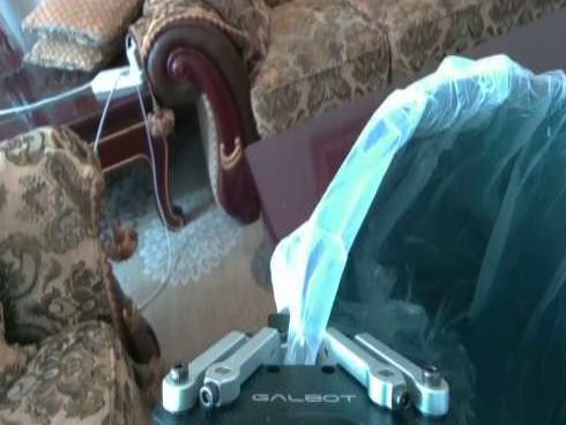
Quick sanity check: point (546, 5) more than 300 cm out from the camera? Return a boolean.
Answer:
False
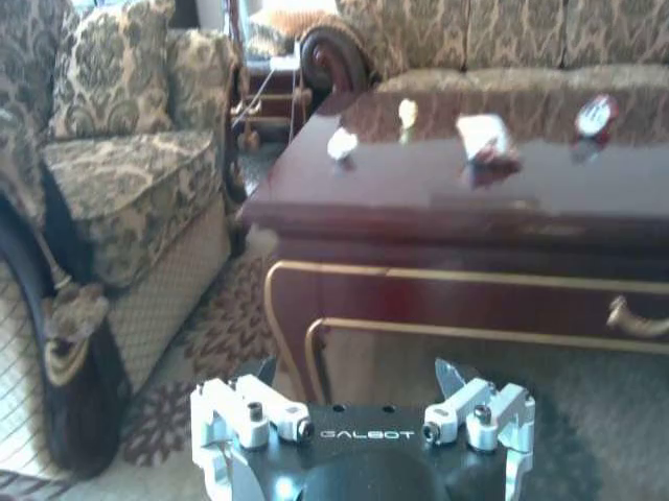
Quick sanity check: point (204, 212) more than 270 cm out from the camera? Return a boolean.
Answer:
False
